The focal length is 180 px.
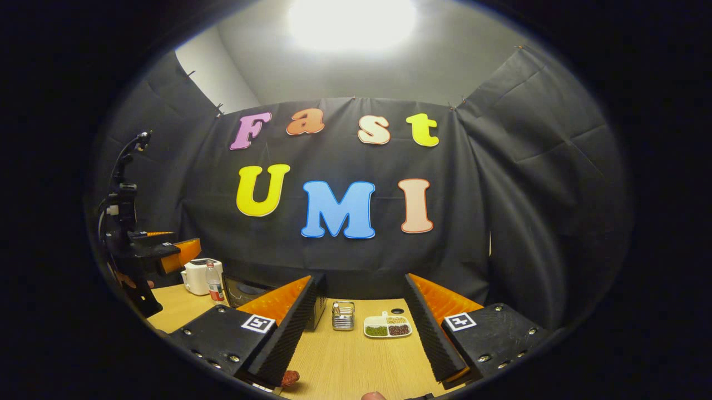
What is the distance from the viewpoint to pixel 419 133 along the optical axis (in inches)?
39.19

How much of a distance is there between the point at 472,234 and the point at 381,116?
965 mm

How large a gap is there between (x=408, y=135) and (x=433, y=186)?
39.5 centimetres

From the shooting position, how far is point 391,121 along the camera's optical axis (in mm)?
1022

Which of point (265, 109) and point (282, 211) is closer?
point (282, 211)

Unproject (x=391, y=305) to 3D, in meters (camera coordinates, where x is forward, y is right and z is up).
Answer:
(0.650, 0.148, -0.501)

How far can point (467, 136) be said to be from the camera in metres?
0.963

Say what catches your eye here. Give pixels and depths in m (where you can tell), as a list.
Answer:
- wire caddy (343, 315)
- divided dish (387, 328): 0.446 m
- bottle (212, 283)

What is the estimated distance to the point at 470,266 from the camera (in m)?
0.735

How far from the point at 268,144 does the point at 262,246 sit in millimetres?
685

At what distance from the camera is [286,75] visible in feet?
5.117

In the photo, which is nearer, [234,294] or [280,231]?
[234,294]

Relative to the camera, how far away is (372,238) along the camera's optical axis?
0.822 metres

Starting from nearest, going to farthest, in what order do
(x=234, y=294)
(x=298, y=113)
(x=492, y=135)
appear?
(x=234, y=294) → (x=492, y=135) → (x=298, y=113)

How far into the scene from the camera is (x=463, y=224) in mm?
805

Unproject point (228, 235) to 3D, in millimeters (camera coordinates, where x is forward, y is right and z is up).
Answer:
(808, -729, -201)

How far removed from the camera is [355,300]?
72.5 centimetres

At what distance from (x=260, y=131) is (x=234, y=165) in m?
0.310
